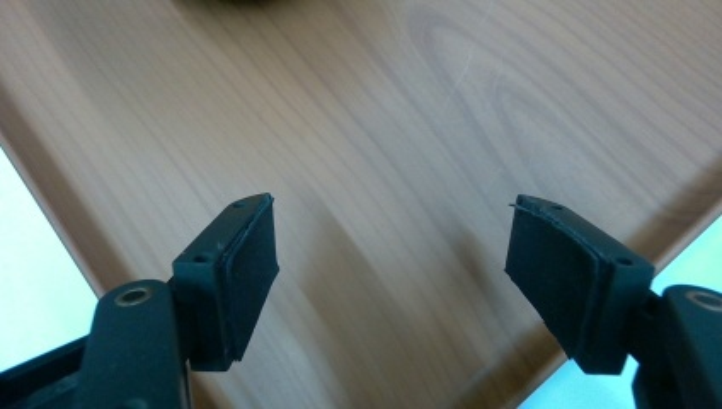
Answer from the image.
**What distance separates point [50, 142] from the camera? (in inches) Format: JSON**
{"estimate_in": 5}

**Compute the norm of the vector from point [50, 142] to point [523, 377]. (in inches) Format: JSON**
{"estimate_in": 7}

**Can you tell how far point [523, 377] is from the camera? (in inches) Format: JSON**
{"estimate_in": 4}

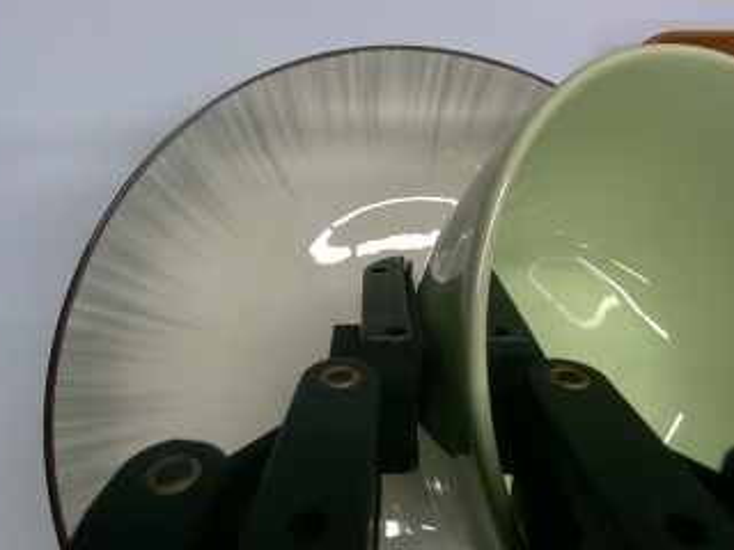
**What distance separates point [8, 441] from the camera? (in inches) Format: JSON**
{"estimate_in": 5}

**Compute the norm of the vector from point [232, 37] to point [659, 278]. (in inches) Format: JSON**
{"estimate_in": 6}

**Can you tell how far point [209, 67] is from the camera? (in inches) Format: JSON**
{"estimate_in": 6}

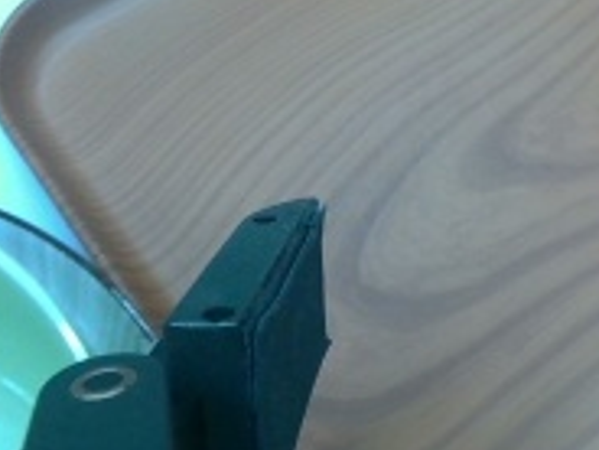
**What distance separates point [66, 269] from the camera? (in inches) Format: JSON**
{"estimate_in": 7}

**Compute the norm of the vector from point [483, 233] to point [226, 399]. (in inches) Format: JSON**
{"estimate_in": 5}

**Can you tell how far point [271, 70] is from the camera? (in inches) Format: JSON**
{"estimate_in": 8}

